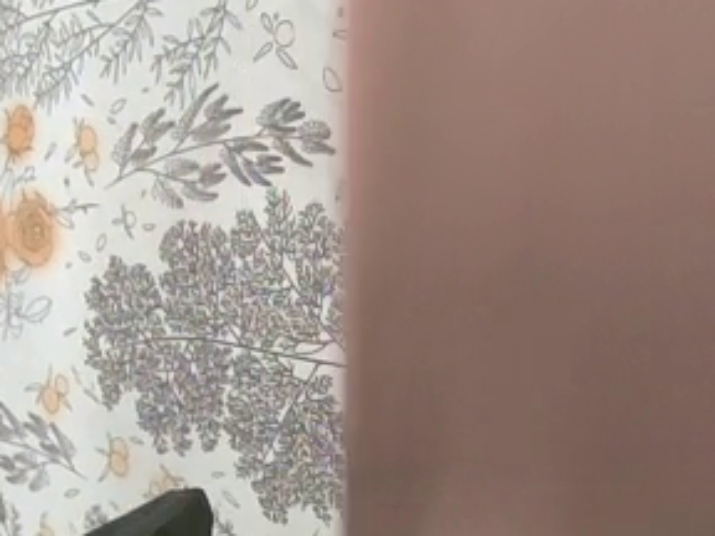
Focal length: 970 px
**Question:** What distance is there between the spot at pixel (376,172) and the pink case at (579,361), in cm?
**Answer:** 4.2

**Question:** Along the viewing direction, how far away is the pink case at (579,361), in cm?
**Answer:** 14.5

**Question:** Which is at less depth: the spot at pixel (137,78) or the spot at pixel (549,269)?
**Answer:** spot at pixel (549,269)

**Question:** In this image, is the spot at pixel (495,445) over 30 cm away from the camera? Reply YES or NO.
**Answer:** NO.

